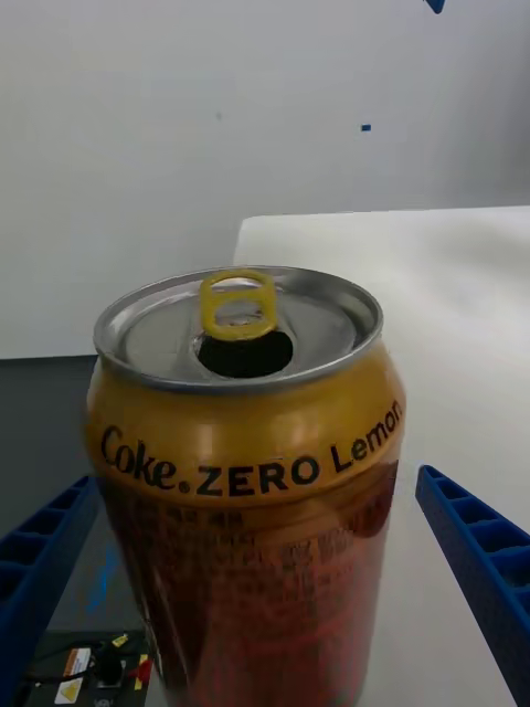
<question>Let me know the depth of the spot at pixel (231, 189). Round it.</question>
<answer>approx. 154 cm</answer>
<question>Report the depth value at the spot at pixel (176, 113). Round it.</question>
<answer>approx. 140 cm</answer>
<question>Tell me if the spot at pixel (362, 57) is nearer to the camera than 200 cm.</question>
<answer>yep</answer>
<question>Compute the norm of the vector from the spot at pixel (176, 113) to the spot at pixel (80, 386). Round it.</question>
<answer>approx. 114 cm</answer>
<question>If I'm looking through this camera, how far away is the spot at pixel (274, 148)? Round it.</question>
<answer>approx. 147 cm</answer>
